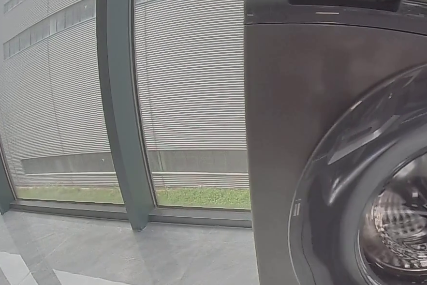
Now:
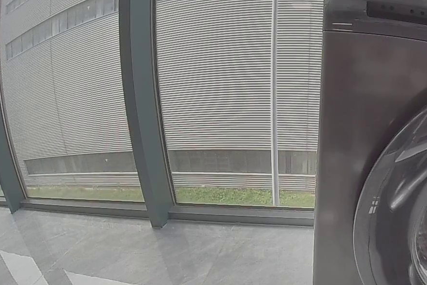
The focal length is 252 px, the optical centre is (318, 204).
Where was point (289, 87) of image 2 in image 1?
hidden
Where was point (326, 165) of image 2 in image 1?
[258, 163]
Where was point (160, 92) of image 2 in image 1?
[145, 93]
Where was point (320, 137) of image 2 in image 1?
[251, 137]
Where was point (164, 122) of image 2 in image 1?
[150, 123]
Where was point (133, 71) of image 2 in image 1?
[112, 74]
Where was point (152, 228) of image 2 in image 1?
[132, 230]
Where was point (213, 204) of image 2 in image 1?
[193, 207]
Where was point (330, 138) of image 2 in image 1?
[259, 134]
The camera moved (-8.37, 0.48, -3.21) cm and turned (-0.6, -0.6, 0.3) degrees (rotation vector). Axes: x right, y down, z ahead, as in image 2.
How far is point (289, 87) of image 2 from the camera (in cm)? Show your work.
Same point in image 1: hidden, so can't triangulate
Depth by eye ≈ 98.1 cm
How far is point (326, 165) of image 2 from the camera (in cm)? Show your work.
Same point in image 1: (258, 163)
Lens distortion: small
With the camera's turn undone = (258, 163) rotated by (0.6, 0.6, -0.3) degrees = (260, 161)
Parallax in x = 260 - 326 = -66 px
Pixels from centre = 260 - 318 = -58 px
Depth = (focal length × move right - pixels from centre × move ahead) / parallax = (252 × (-8.37) - (-58) × (-3.21)) / (-66) = (-2109.24 - 186.18) / (-66) = -2295.42 / (-66) = 34.8 cm
